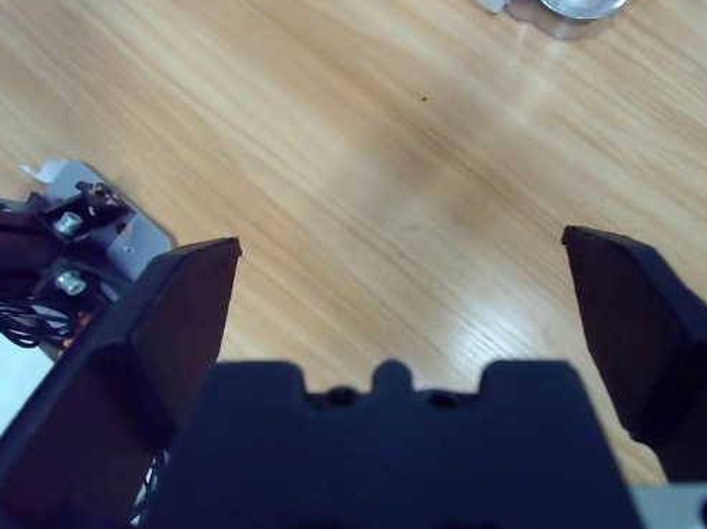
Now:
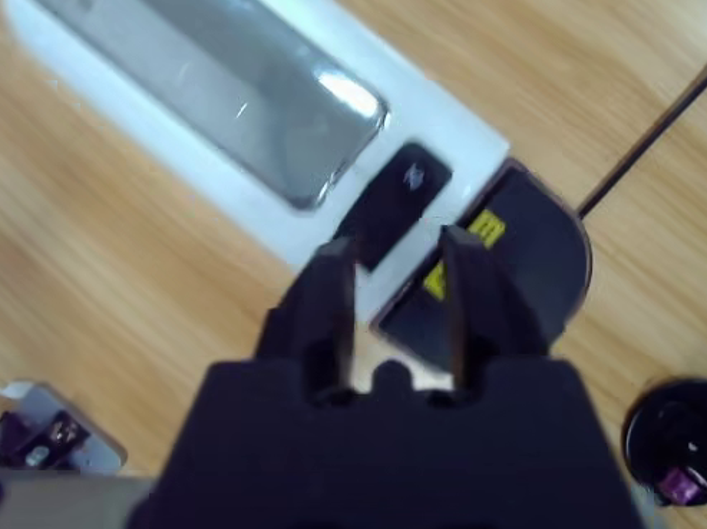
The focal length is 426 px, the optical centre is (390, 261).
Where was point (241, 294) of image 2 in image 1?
[320, 38]
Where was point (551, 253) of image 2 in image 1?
out of view
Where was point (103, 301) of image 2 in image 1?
[158, 59]
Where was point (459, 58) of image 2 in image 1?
out of view
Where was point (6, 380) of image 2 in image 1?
[39, 163]
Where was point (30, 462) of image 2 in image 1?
[59, 227]
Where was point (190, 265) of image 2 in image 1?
[259, 9]
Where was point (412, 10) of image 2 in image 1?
out of view
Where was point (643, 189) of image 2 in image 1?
out of view
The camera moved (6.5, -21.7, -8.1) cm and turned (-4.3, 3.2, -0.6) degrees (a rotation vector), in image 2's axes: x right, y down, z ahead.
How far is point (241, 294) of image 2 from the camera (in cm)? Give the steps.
Same point in image 1: (320, 38)
Lens distortion: small
With the camera's turn undone = (320, 38) rotated by (4.3, -3.2, 0.6) degrees = (294, -8)
Disparity in y = -8 - 294 = -302 px
Pixels from centre = -8 - 261 = -269 px
Depth = (focal length * move down - pixels from centre * move ahead) / disparity = (426 * (-21.7) - (-269) * (-8.1)) / (-302) = (-9244.2 - 2178.9) / (-302) = -11423.1 / (-302) = 37.8 cm
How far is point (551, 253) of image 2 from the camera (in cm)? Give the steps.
Same point in image 1: out of view, so can't triangulate
Estimated depth ~ 19.5 cm
